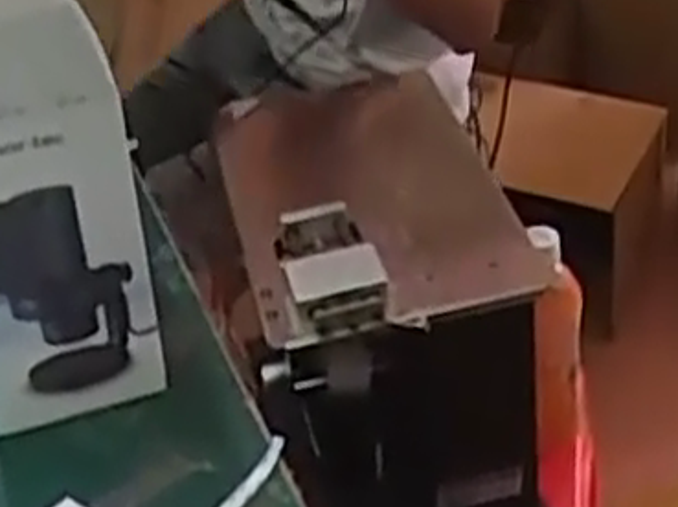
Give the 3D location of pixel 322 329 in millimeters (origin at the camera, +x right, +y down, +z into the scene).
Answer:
(-11, 52, 894)

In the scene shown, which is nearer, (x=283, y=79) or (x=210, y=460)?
(x=210, y=460)

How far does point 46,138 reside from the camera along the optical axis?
74.3 cm

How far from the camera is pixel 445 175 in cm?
130.0

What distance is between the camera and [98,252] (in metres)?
0.81

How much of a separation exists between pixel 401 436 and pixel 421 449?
0.02m

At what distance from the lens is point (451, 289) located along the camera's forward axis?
3.072 feet

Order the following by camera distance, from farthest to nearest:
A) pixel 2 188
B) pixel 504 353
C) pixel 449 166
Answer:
pixel 449 166, pixel 504 353, pixel 2 188

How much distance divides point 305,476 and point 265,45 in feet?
2.12

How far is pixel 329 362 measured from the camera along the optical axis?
1.00m

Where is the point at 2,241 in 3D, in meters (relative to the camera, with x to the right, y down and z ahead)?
(-0.201, -0.007, 0.777)

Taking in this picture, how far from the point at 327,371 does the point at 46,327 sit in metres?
0.26

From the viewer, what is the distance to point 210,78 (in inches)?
61.04

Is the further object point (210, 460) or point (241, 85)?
point (241, 85)

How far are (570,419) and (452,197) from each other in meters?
0.28

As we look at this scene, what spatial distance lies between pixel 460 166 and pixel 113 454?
53.2 cm

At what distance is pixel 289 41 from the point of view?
1515 mm

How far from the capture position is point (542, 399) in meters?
1.15

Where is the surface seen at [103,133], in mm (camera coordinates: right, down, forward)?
(-137, -70, 753)

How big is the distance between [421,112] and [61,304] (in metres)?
0.50

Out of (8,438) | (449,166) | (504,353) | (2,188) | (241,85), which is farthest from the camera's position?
(241,85)

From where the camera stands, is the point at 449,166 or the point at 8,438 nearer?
the point at 8,438

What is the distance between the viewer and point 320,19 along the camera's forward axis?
151.9 centimetres
